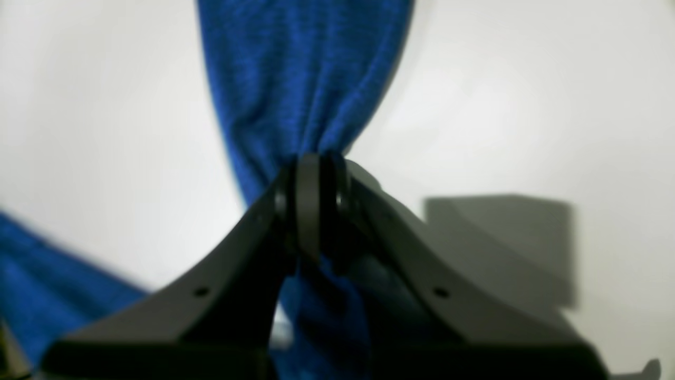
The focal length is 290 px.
### Pixel x=194, y=20 is it farther from camera than pixel x=638, y=300? (Y/N)
Y

### How far from the camera would you say pixel x=575, y=307 is?
The depth is 0.105 metres.

### distance camera pixel x=49, y=77
Roughly 0.246 metres from the viewpoint.

### Find the depth of pixel x=336, y=103.
It's roughly 0.125 metres from the lens.

